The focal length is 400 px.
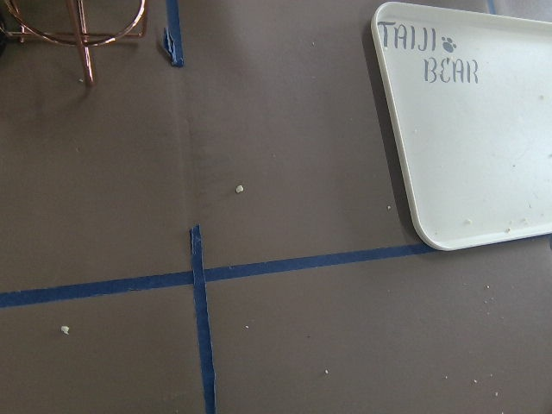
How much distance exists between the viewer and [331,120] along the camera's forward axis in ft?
1.248

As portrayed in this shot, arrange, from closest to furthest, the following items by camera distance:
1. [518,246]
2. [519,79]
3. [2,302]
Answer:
[2,302] < [518,246] < [519,79]

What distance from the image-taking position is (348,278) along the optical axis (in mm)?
353

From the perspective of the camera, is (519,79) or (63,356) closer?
(63,356)

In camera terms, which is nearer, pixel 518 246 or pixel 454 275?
pixel 454 275

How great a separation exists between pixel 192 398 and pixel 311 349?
0.100 meters

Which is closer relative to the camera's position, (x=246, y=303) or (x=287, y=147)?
(x=246, y=303)

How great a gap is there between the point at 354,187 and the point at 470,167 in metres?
0.149

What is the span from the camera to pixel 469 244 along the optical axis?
1.314 ft

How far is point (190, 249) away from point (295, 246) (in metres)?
0.089

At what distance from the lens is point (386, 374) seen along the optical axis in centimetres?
34.7

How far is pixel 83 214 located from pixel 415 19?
0.395m

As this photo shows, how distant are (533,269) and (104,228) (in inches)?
16.96

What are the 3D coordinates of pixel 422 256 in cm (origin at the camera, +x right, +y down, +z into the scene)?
(14.0, 4.5, 38.6)

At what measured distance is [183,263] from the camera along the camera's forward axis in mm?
306

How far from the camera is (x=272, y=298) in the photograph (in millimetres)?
325

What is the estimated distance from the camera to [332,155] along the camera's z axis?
373 millimetres

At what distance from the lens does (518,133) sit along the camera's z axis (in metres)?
0.468

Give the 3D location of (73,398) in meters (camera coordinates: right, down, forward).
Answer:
(-0.134, 0.125, 0.264)

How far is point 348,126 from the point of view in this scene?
15.20 inches

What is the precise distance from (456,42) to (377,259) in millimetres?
280

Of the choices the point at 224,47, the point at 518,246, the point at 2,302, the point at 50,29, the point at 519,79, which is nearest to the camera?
the point at 2,302

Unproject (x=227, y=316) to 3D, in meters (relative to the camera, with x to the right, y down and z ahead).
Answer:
(-0.038, 0.082, 0.310)
